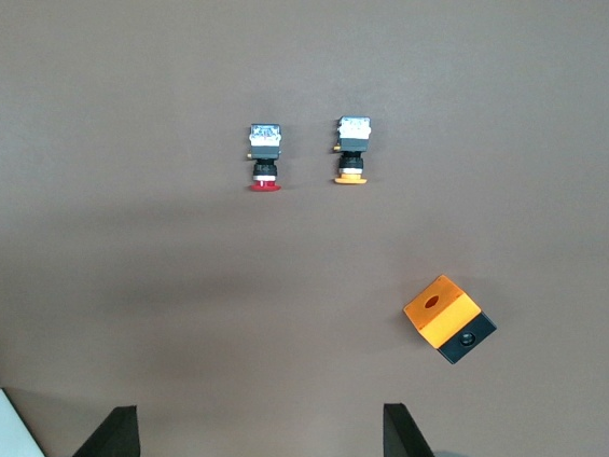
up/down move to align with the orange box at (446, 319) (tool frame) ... Down: 4.9 centimetres
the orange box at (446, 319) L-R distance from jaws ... Right: 20.3 centimetres
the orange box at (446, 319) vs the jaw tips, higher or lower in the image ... Higher
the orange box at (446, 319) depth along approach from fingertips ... 32.8 centimetres
